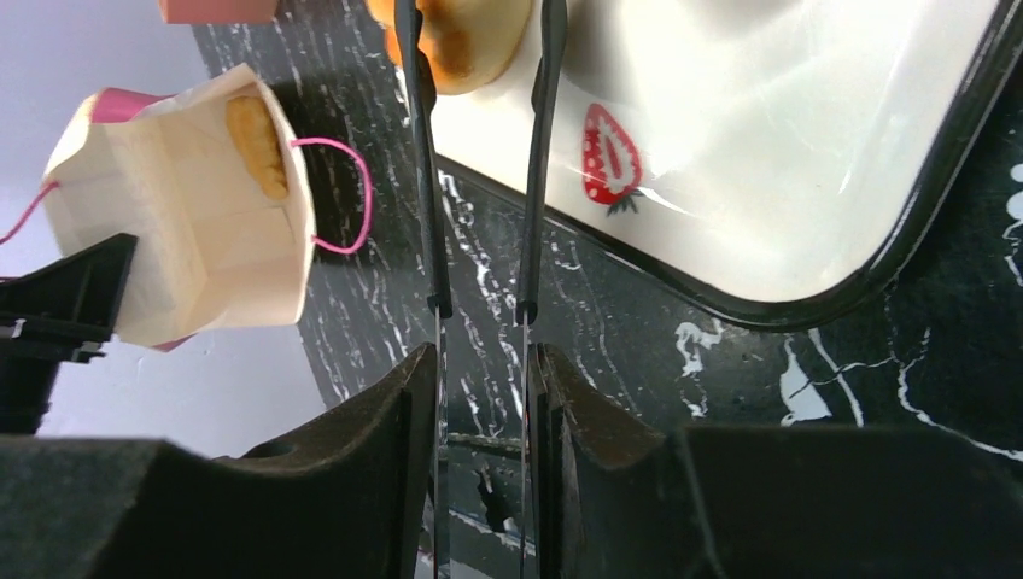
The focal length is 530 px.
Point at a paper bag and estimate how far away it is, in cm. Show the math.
Location: (147, 165)
Edges: (159, 97), (200, 330)
Apparent size = √((200 − 159)² + (330 − 97)²) = 237 px
Physical size ≈ 18.1 cm
Distance from the camera = focal length × physical size / apparent size = 530 × 18.1 / 237 = 40.5 cm
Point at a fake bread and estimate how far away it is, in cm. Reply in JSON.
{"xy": [250, 123], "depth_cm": 46.1}
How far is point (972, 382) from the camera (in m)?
0.132
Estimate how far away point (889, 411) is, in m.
0.150
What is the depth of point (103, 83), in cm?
74.4
